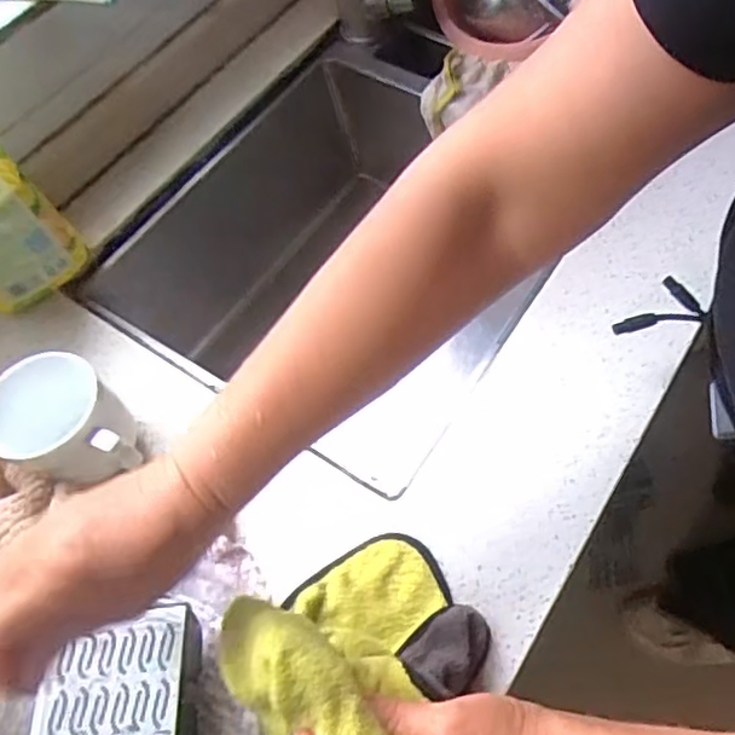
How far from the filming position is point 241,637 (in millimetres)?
404

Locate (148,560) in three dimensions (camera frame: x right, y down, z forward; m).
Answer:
(-0.101, 0.091, 0.374)

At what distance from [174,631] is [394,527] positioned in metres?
0.155

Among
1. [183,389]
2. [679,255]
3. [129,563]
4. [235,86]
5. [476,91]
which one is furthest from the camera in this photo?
[235,86]

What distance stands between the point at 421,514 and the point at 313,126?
510 mm

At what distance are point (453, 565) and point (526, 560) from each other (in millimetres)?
50

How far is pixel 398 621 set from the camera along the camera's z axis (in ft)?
1.608

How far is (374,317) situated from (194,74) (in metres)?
0.560

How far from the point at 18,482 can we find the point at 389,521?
0.254 m

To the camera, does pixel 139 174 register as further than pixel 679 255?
Yes

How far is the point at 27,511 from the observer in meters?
0.514

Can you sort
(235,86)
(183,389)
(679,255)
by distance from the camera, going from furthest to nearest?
(235,86) → (183,389) → (679,255)

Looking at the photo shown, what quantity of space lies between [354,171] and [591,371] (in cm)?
49.8

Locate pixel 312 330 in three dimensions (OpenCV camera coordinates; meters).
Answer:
(-0.024, -0.019, 0.352)

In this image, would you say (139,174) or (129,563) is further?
(139,174)

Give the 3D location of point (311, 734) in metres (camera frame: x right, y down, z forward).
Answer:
(-0.024, 0.184, 0.386)

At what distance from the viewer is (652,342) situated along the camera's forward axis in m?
0.539

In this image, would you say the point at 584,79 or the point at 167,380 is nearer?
the point at 584,79

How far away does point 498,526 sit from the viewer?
0.506m

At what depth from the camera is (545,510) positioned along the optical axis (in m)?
0.502

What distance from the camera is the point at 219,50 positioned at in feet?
2.630

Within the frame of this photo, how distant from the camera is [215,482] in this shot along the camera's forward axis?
376 millimetres

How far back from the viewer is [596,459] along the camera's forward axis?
1.680 feet
